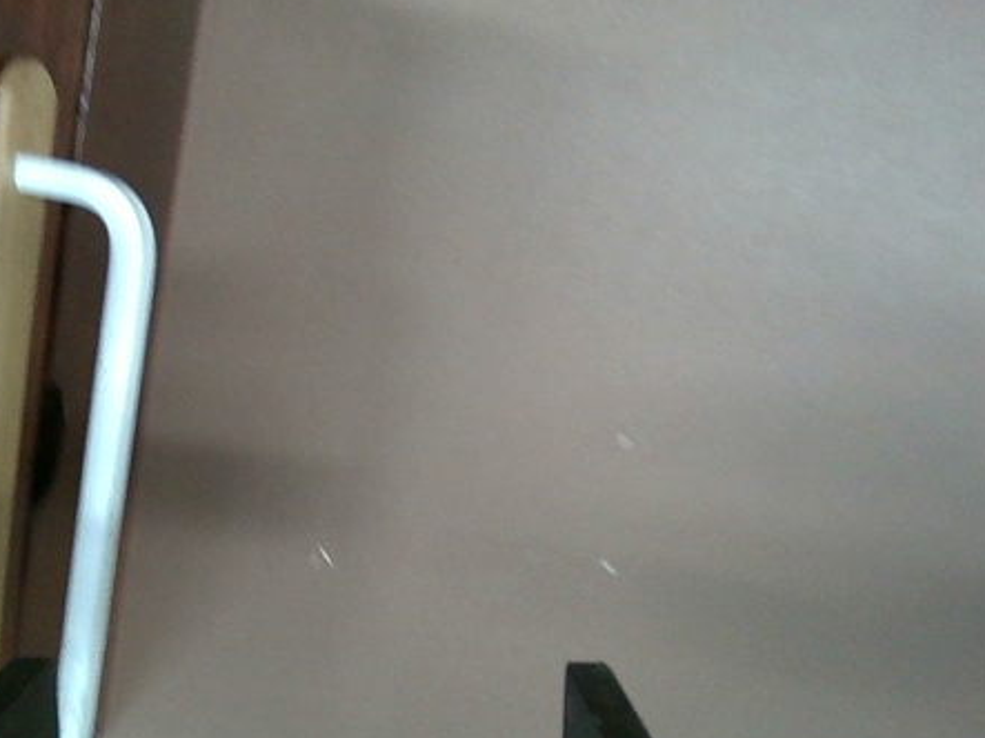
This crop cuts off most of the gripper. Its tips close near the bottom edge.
<question>Report the horizontal and vertical correction that brings the gripper in line with the handle located at 110,465. Use mm.</question>
<answer>left by 50 / up by 39</answer>
<question>Quick check: fingertips to the handle located at 110,465, along the approach axis, how far? Use mm.</question>
<answer>43</answer>
